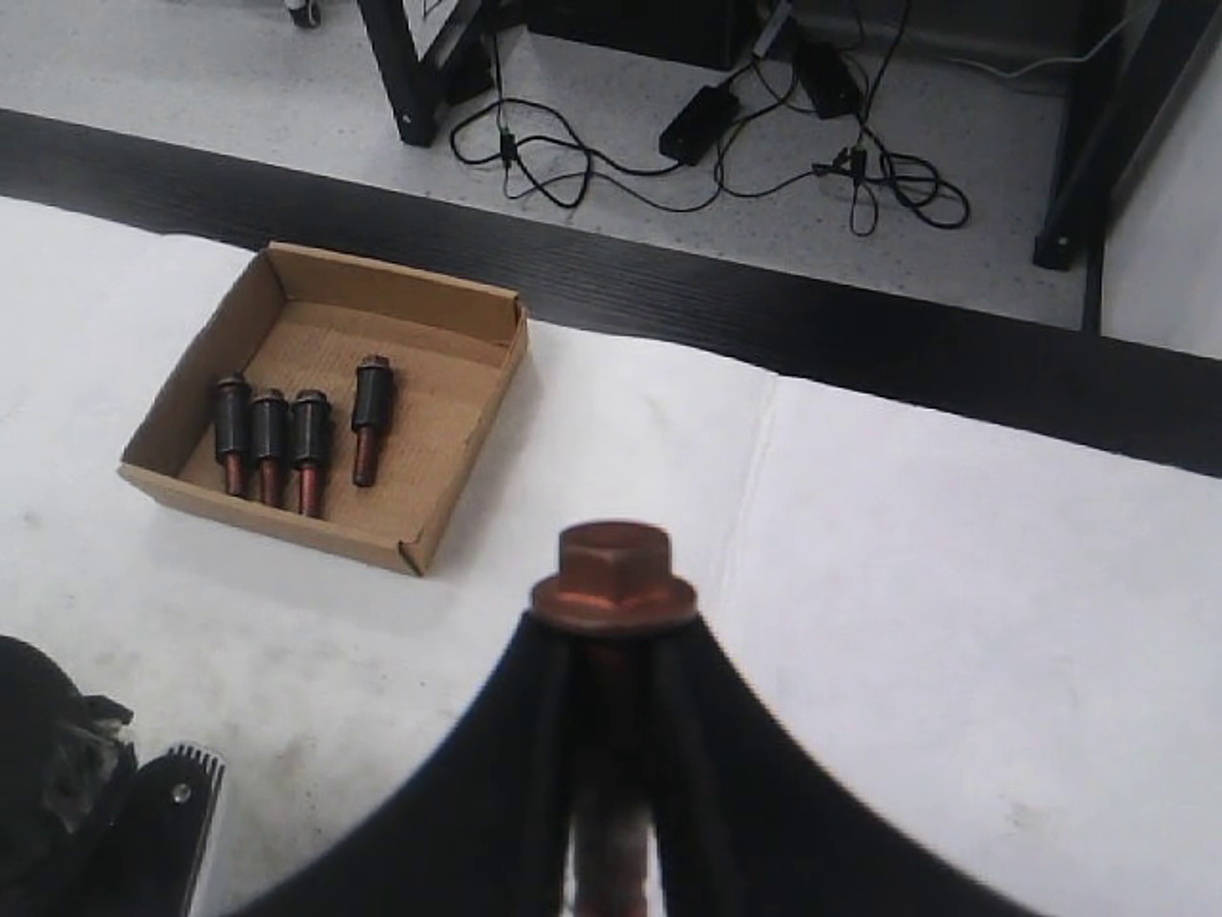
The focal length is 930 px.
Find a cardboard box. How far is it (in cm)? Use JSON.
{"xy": [468, 411], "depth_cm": 51.0}
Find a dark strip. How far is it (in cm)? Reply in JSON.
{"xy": [858, 337], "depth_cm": 52.8}
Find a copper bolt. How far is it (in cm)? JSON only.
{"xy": [611, 572], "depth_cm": 10.8}
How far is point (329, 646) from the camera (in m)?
0.445
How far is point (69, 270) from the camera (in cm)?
58.2
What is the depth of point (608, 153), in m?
1.634
